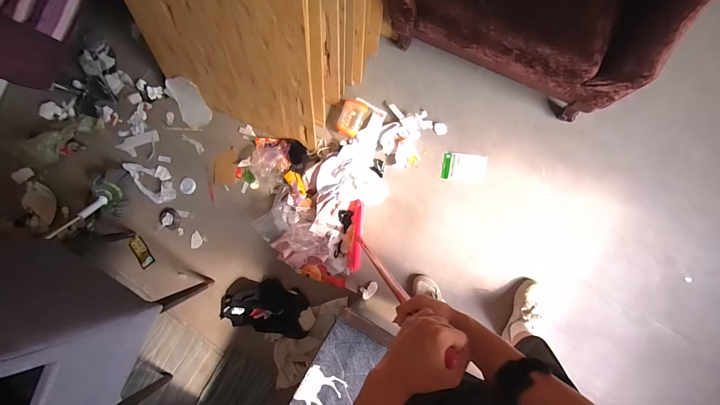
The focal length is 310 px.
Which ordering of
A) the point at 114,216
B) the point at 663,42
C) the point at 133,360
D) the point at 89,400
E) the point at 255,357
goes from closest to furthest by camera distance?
the point at 663,42
the point at 89,400
the point at 133,360
the point at 255,357
the point at 114,216

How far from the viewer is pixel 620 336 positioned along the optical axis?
128.5 centimetres

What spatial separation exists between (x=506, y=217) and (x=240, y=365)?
1458 millimetres

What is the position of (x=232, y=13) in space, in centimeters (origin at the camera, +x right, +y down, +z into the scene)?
(-42.6, -63.3, 102.0)

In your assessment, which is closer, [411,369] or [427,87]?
[411,369]

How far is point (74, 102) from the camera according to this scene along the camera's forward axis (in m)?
1.796

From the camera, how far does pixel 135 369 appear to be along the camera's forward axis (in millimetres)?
1568

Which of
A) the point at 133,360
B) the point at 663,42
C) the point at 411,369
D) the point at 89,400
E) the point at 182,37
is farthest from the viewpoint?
the point at 182,37

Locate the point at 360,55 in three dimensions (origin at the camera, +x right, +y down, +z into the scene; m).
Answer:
(0.001, -0.634, 1.319)

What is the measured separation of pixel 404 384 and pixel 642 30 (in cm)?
104.2

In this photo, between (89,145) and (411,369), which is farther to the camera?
(89,145)

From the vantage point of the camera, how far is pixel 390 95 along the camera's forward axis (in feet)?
4.637

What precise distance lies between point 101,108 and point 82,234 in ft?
2.333

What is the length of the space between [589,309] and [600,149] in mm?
677

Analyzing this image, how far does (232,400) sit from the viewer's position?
59.38 inches

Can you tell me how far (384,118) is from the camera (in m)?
1.413

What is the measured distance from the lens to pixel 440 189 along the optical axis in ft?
4.529

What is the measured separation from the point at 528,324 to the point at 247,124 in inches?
60.16

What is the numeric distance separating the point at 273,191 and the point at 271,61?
616 millimetres

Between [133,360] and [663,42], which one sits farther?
[133,360]

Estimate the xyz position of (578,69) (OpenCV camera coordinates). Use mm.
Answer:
(639, -388, 893)

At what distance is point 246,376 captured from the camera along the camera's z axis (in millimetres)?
1511

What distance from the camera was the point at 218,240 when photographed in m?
1.599
